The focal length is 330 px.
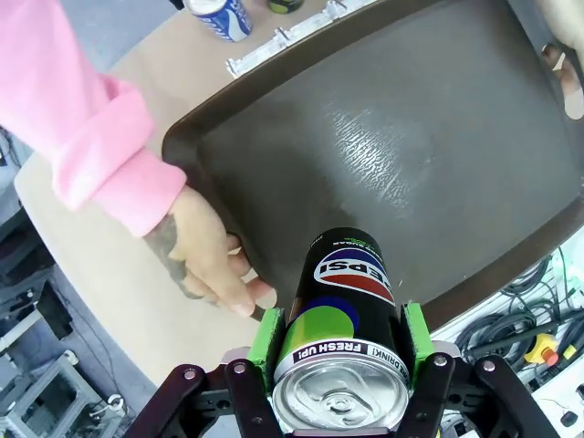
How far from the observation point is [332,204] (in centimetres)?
29.4

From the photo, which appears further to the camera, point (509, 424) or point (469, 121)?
point (469, 121)

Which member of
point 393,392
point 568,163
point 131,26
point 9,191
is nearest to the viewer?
point 393,392

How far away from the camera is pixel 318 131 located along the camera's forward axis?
0.276m

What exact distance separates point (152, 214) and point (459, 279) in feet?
0.970

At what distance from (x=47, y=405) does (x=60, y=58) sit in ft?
8.559

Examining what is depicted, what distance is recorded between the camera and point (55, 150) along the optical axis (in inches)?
6.71

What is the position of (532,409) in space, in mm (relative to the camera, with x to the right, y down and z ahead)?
(69, 53, 64)

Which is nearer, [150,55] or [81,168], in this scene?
[81,168]

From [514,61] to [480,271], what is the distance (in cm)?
21.9

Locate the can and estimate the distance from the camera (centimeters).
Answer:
(342, 302), 12.5 centimeters

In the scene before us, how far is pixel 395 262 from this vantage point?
0.309 m

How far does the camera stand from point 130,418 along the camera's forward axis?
6.127 feet

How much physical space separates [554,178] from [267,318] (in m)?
0.334

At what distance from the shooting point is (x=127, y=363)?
1.712m

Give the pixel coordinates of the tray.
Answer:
[392, 137]

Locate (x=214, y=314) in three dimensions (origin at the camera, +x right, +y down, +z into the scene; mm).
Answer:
(-126, 154, 527)

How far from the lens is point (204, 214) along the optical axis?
0.758 feet

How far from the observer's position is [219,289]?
25.1 centimetres
